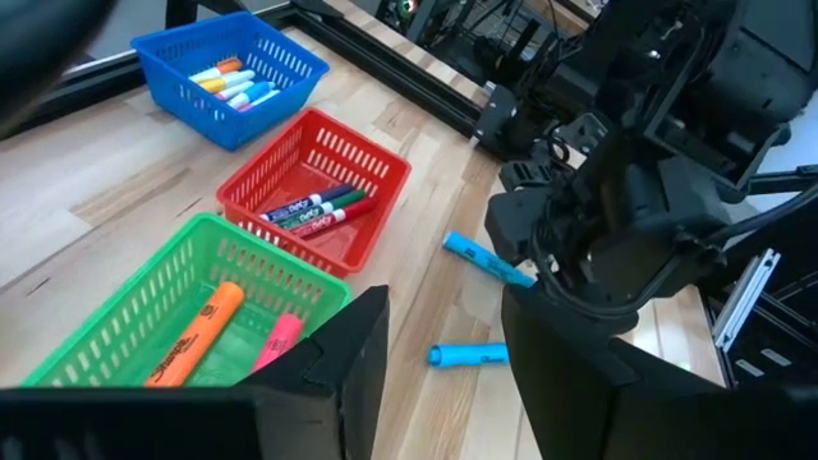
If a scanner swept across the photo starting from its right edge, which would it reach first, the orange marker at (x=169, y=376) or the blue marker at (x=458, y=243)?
the blue marker
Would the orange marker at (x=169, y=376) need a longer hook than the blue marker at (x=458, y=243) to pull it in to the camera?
no
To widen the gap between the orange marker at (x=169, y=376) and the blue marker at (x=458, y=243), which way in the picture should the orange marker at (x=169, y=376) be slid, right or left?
left
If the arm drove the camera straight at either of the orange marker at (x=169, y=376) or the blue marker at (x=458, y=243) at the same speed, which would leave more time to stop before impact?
the blue marker
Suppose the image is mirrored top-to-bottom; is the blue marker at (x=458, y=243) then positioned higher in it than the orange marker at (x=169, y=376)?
no
